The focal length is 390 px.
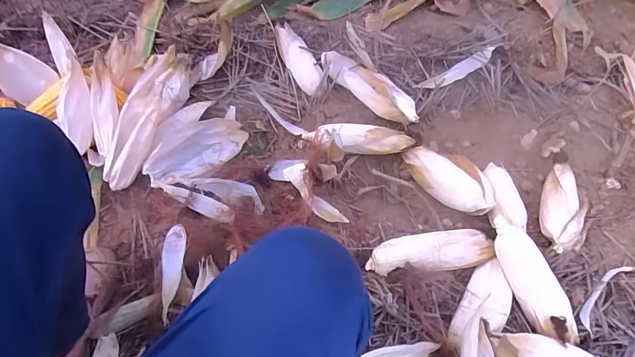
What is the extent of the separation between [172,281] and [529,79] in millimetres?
920

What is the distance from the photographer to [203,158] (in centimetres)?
85.8

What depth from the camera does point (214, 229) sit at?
75.5cm

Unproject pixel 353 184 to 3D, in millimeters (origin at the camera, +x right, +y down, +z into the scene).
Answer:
(78, 13, 834)

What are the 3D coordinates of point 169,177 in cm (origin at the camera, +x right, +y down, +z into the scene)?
(-29.8, -0.3, 82.1)

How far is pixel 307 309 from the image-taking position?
0.322 m

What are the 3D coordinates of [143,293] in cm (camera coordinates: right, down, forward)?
(-29.4, 19.5, 69.7)

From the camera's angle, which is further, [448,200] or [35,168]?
[448,200]

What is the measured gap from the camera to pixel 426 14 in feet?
3.456

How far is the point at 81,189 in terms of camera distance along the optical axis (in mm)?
469

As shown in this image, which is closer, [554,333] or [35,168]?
[35,168]

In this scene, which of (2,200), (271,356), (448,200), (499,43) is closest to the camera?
(271,356)

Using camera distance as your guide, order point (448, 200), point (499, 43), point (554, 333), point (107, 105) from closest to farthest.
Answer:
1. point (554, 333)
2. point (448, 200)
3. point (107, 105)
4. point (499, 43)

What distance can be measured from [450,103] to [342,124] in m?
0.316

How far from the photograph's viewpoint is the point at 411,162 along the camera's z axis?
0.818 meters

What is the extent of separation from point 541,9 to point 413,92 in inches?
19.11

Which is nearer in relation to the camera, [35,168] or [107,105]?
[35,168]

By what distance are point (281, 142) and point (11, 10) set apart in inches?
31.03

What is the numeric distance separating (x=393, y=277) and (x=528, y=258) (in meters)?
0.232

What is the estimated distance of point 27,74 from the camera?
89.7cm

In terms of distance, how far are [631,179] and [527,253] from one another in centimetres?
37.9

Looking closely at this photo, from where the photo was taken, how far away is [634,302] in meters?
0.703

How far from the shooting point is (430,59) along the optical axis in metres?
0.980
